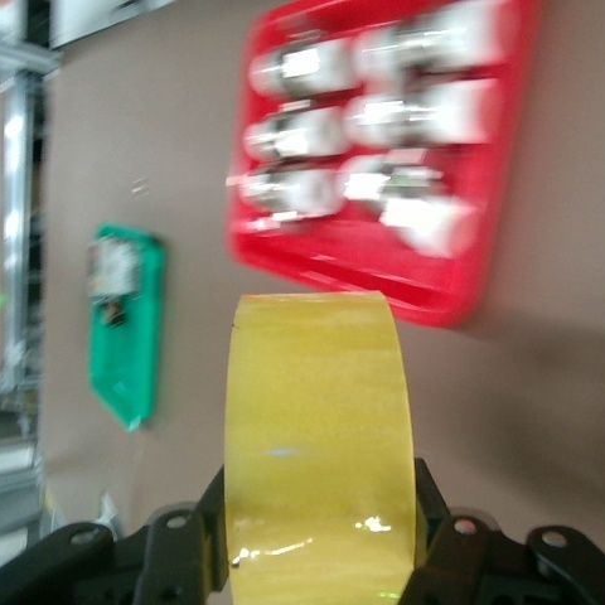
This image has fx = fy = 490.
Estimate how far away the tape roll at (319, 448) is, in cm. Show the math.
Real size ≈ 5.7 cm
Opposite edges: (226, 448), (411, 448)
Size in pixels = 411 - 226 = 185 px
Depth = focal length × real size / size in pixels = 490 × 5.7 / 185 = 15.1 cm
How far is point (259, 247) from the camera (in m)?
0.542
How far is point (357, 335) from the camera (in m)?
0.166
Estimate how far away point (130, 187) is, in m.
0.869
